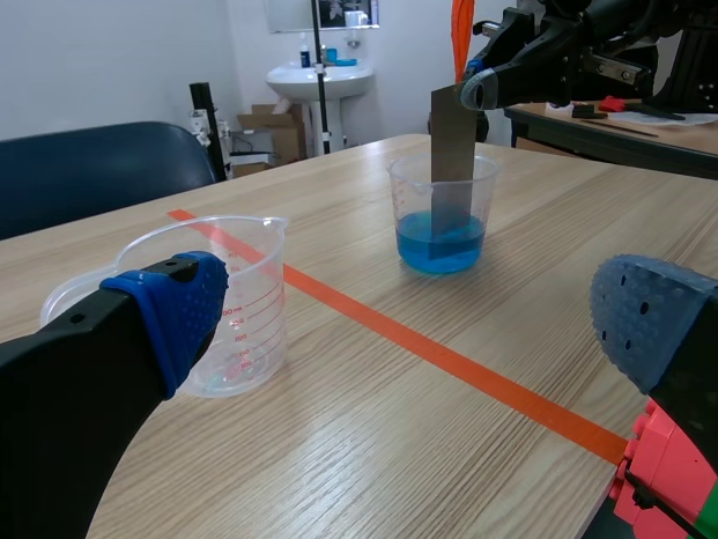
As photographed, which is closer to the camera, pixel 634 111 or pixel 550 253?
pixel 550 253

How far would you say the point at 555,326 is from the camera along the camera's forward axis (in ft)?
1.06

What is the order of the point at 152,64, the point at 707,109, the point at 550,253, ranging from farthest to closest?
the point at 152,64
the point at 707,109
the point at 550,253

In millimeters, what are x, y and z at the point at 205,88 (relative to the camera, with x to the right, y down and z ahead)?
(-621, -731, 1852)

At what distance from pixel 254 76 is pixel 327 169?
2.18m

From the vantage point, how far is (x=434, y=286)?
38.1 centimetres

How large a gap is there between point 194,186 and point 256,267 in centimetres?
57.7

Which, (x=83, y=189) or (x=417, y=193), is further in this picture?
(x=83, y=189)

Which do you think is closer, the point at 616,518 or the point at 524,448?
the point at 616,518

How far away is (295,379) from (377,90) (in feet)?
8.50

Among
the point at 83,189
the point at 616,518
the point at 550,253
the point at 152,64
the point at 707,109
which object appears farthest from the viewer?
the point at 152,64

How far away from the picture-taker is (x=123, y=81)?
2.10 meters

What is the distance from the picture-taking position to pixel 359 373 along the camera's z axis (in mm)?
287

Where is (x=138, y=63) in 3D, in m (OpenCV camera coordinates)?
(-1.024, -0.958, 2.126)

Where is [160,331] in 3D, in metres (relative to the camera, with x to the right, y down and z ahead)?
(-0.038, 0.012, 0.087)

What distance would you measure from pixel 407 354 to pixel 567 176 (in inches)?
18.48

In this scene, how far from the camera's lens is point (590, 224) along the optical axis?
48.5cm

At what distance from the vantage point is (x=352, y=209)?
549 mm

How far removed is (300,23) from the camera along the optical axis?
8.195 ft

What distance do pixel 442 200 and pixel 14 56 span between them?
2.16 m

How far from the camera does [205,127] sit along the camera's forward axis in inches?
74.73

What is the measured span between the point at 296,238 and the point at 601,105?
91.4cm

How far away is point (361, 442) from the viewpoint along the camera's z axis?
23.7cm
